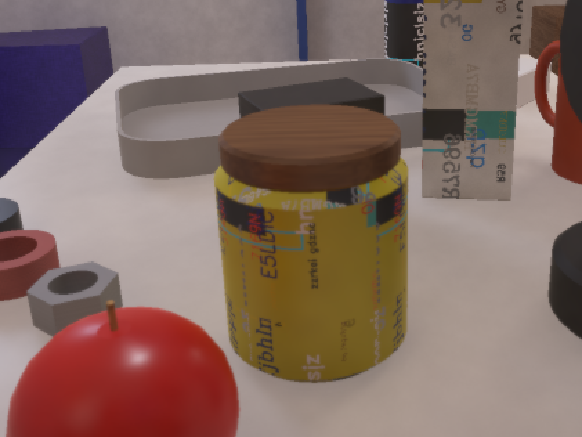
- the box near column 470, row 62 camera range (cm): 46.3
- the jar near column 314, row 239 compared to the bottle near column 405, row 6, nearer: jar
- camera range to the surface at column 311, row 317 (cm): 31.2
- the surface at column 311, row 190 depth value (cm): 29.1
